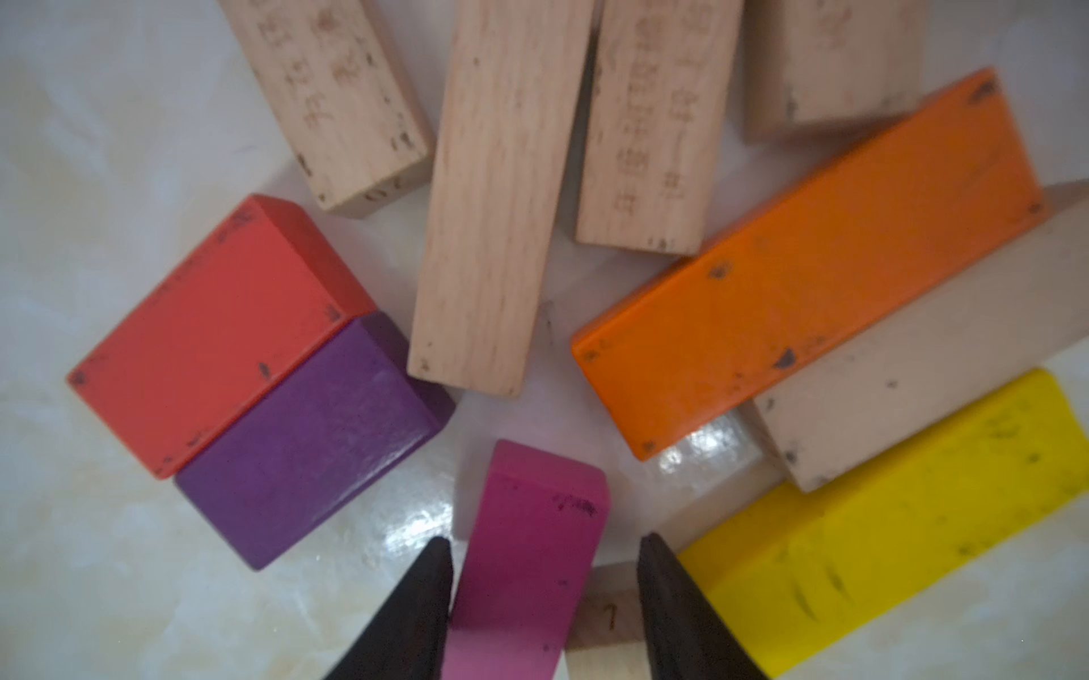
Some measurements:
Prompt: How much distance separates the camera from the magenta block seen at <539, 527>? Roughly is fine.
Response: 8 centimeters

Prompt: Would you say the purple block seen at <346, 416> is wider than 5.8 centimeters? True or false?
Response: false

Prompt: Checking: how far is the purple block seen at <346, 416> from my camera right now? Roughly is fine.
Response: 8 centimeters

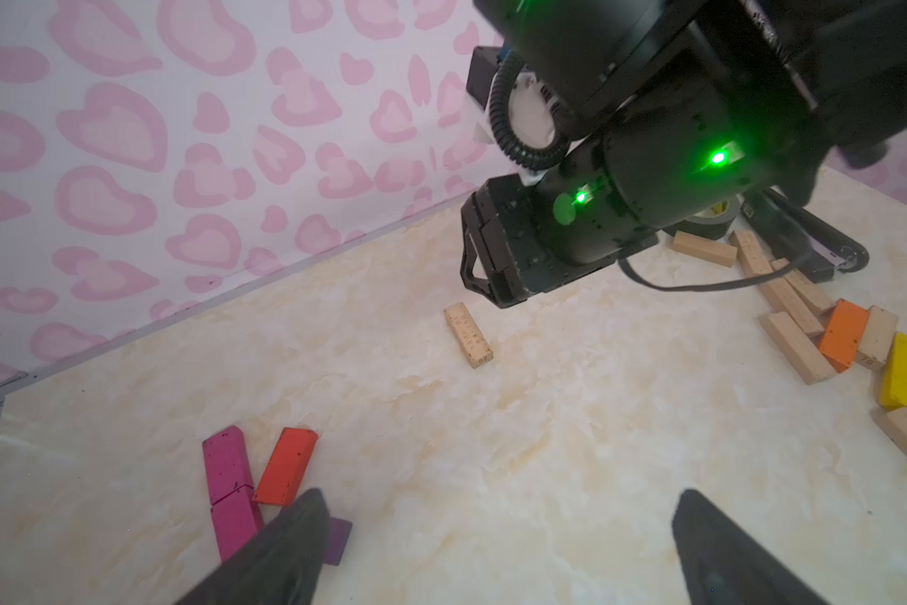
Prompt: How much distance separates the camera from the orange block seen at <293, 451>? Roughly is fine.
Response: 33 centimeters

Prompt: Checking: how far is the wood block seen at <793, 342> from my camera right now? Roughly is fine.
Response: 38 centimeters

